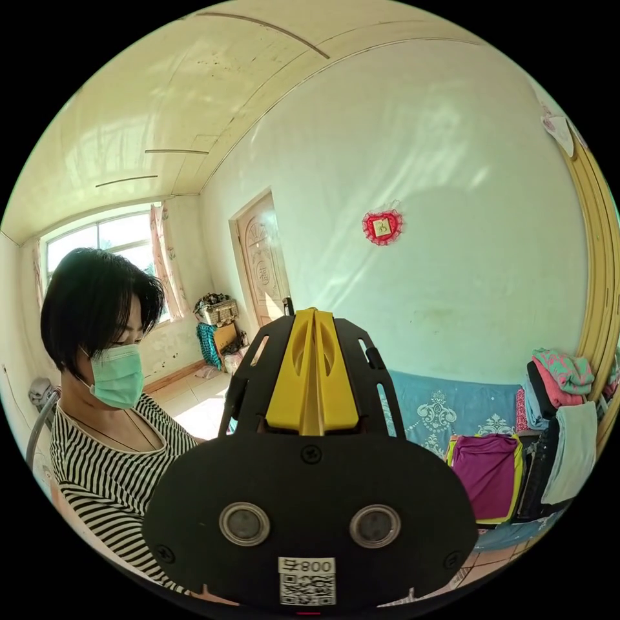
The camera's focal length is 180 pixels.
Depth estimate for the spot at pixel (203,176), please.
a: 6.97 metres b: 1.54 metres c: 3.28 metres d: 0.72 metres
-> c
Depth order question: does the spot at pixel (285,207) come after the spot at pixel (457,325) going away from the camera?
a: Yes b: No
-> a
Distance of the spot at pixel (199,323) from the lens?
a: 7.23 metres b: 3.73 metres
-> b
Please verify whether the lens is less than 2.7 metres from the spot at pixel (451,266).
a: No b: Yes
-> b
Straight-line distance, the spot at pixel (199,323) to the spot at pixel (175,381)?
a: 0.92 metres b: 1.48 metres
-> b
Depth to the spot at pixel (175,381), please.
a: 5.44 metres b: 3.25 metres c: 15.23 metres d: 9.10 metres
-> b
distance from camera to the spot at pixel (223,311)?
a: 7.39 metres b: 3.46 metres c: 1.62 metres
-> b
